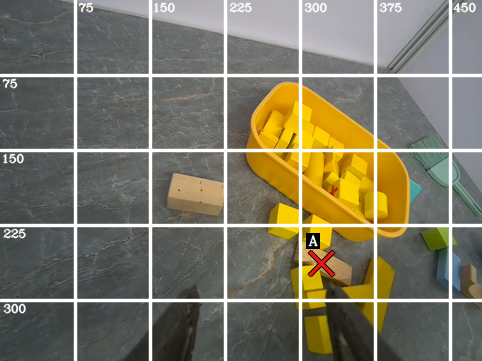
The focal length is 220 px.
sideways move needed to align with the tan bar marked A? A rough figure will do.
Approximately 8 centimetres to the right.
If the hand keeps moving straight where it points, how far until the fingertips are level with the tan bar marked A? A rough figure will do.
Looks like 14 centimetres.
